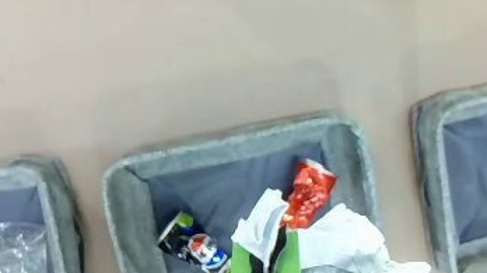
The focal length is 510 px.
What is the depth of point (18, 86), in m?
0.60
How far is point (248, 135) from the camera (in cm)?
51.8
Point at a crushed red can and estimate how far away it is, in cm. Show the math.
Pixel: (312, 181)
Edges: (291, 191), (325, 202)
Size in the image = sqrt((325 - 291)^2 + (202 - 191)^2) = 36 px
Physical size ≈ 4.1 cm
Distance = focal length * physical size / size in the image = 510 * 4.1 / 36 = 58.1 cm
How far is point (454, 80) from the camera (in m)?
0.60
